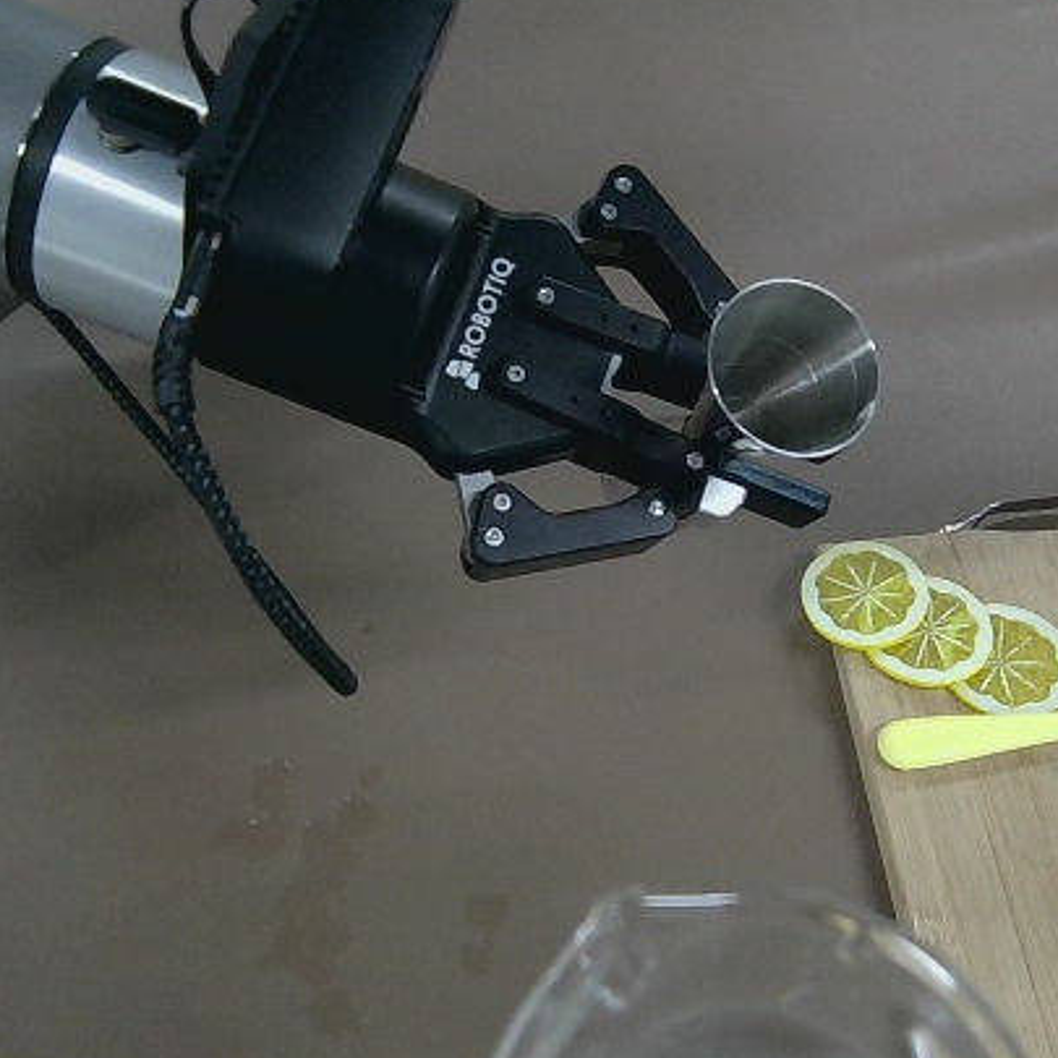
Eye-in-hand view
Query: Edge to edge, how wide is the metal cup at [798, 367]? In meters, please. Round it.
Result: about 0.05 meters
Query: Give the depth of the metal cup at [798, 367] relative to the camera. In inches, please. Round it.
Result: about 15 inches
